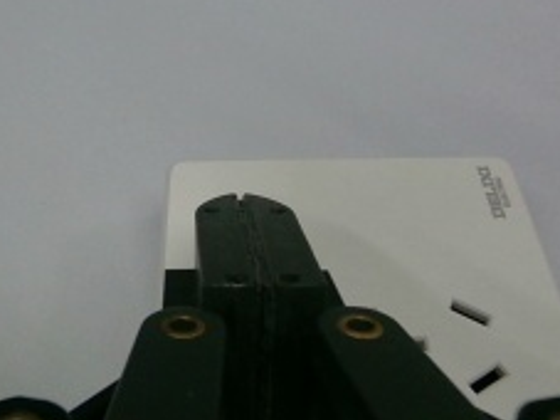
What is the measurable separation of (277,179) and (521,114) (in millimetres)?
95

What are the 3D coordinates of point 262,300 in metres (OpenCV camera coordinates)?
(-0.003, 0.012, 0.075)

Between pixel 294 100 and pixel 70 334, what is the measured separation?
0.103 meters

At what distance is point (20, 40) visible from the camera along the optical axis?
192 mm

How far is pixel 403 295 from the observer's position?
0.119 m

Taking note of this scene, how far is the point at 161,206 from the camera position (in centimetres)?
15.6

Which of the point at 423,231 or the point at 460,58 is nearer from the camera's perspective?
the point at 423,231

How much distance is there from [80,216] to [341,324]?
10.5 centimetres

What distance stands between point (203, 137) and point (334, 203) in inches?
2.32

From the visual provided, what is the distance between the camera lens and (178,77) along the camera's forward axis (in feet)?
0.608

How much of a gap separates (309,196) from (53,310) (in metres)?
0.073

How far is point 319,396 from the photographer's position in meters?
0.071

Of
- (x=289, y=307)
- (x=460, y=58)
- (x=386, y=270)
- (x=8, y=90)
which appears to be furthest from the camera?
(x=460, y=58)

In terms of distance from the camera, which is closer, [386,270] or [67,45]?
[386,270]

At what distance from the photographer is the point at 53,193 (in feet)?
0.509

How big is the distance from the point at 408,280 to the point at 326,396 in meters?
0.058

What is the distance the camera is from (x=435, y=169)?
0.138 m

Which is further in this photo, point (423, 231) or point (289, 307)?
point (423, 231)

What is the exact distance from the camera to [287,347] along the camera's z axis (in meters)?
0.076

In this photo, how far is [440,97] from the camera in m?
0.187

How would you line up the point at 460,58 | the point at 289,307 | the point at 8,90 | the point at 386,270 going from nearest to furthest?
the point at 289,307 → the point at 386,270 → the point at 8,90 → the point at 460,58

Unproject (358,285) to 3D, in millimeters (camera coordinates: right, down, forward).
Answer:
(16, 16, 119)

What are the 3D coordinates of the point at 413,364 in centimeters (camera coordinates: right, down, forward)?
(1.5, 1.7, 6.4)
